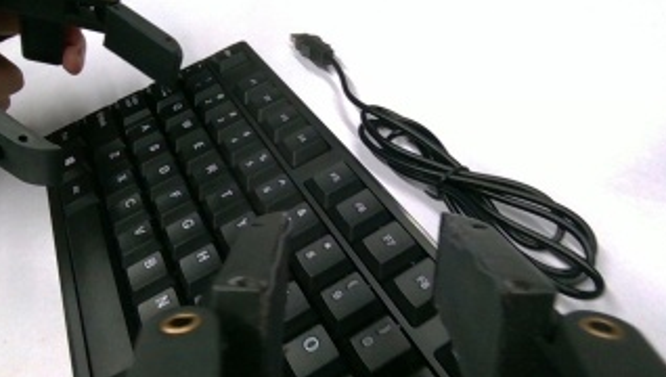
- the spot at (388, 223) vs the keyboard @ (179, 183) closest: The spot at (388, 223)
- depth at the spot at (254, 323): 0.069m
- depth excess of the spot at (53, 252) over the spot at (438, 342): 0.071m
- nearer the camera, the spot at (401, 325) or the spot at (260, 338): The spot at (260, 338)
